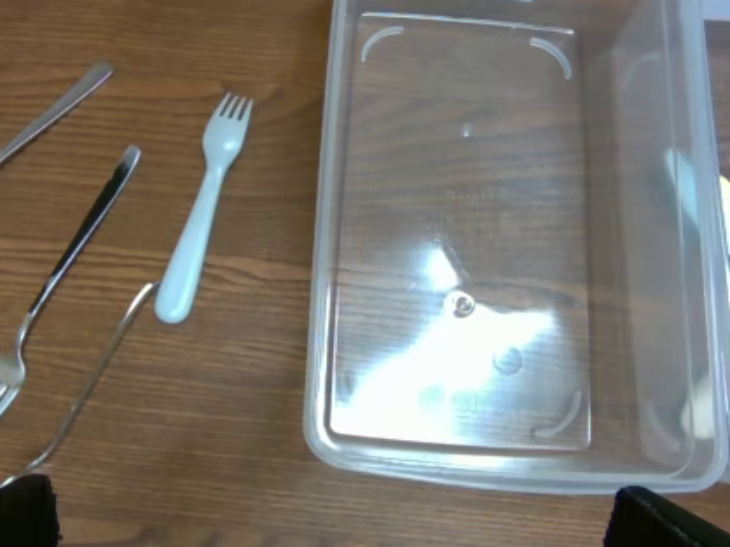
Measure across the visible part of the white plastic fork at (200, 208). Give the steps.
Real size ≈ 15.8 cm
Opposite edges: (165, 322), (236, 97)
Apparent size = sqrt((236 - 165)^2 + (322 - 97)^2) = 236 px
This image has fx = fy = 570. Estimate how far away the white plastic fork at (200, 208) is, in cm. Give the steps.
Depth = focal length * real size / apparent size = 570 * 15.8 / 236 = 38.2 cm
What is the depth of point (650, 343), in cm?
35.2
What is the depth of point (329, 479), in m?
0.328
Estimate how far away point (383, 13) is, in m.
0.400
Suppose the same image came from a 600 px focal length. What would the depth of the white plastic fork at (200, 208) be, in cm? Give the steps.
Depth = focal length * real size / apparent size = 600 * 15.8 / 236 = 40.2 cm
